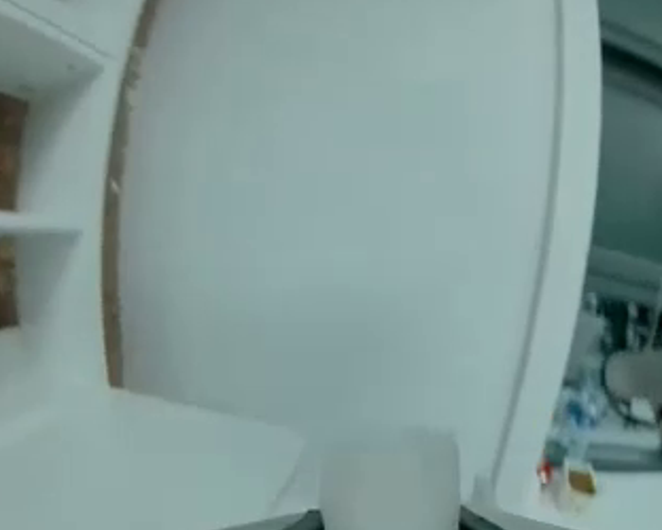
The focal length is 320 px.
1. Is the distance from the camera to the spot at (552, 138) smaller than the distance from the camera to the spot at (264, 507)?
Nope
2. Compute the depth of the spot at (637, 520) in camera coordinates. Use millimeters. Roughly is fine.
From the lens, the spot at (637, 520) is about 502 mm away.
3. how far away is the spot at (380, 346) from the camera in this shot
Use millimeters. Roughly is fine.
Looking through the camera, the spot at (380, 346) is about 652 mm away.
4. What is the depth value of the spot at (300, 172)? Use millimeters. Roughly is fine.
The picture puts the spot at (300, 172) at a depth of 700 mm.
